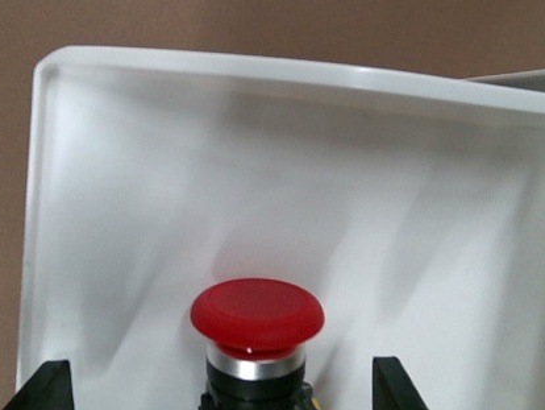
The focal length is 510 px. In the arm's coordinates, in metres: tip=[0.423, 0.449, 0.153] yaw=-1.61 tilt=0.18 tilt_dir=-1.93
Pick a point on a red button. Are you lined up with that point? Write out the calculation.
Red button: at (257, 318)
Spot straight below the gripper: (222, 367)
Offset right in the image: about 0.009 m
Offset up in the image: about 0.023 m
Image right, in the arm's axes = (cos(yaw), sin(yaw)) = (cos(-1.61), sin(-1.61)) = (-0.039, -0.999)
Image up, in the arm's axes = (-sin(yaw), cos(yaw)) = (0.999, -0.039)
Move = offset right * image right + offset up * image up = 0.009 * (-0.039, -0.999) + 0.023 * (0.999, -0.039) = (0.023, -0.010) m
New position = tip + move = (0.423, 0.449) + (0.023, -0.010) = (0.446, 0.439) m
Length of the move = sqrt(0.023^2 + (-0.010)^2) = 0.025 m
Lined up (within 0.02 m)? 0.025 >= 0.02, so no
